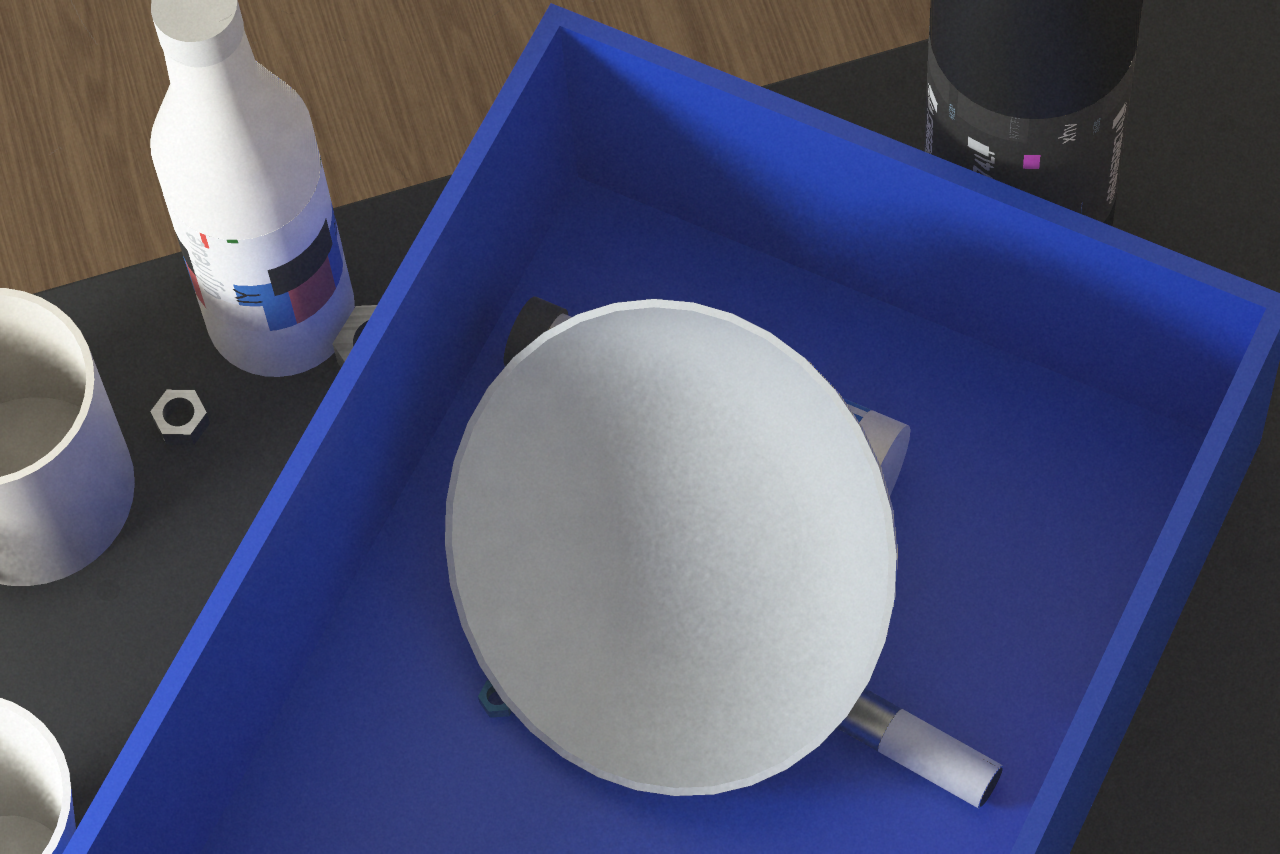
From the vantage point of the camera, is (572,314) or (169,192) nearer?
(169,192)

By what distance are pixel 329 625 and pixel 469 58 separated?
3.690 feet

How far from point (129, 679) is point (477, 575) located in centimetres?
14.1

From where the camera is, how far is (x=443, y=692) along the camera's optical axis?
1.48 metres

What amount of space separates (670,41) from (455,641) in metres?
1.14

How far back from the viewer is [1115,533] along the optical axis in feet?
4.89

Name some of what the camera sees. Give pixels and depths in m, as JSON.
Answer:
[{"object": "bowl", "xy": [671, 547], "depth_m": 1.468}, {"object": "battery", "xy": [922, 748], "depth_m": 1.439}]

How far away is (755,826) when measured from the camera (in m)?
1.45

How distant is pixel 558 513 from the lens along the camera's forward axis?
1.48 m

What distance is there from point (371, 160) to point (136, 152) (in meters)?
0.15

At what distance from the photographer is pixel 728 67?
2557 mm

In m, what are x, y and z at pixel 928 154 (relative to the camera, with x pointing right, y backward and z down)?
(0.106, -1.433, -0.100)

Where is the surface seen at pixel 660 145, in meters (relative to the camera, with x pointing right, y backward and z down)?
(0.008, -1.511, -0.109)

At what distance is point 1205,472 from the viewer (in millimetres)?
1373

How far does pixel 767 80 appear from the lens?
2.55 metres

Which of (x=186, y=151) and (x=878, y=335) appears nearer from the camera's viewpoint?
(x=186, y=151)

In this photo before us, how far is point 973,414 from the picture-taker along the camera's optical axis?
4.974ft
